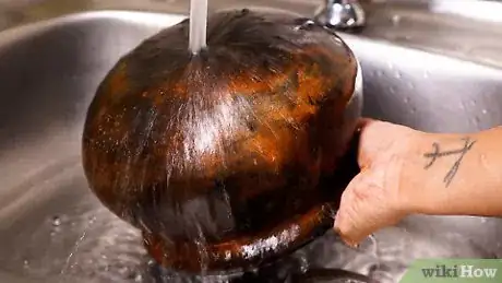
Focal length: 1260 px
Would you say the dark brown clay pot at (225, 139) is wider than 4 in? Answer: Yes.
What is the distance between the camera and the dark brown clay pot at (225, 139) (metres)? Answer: 0.91 m.
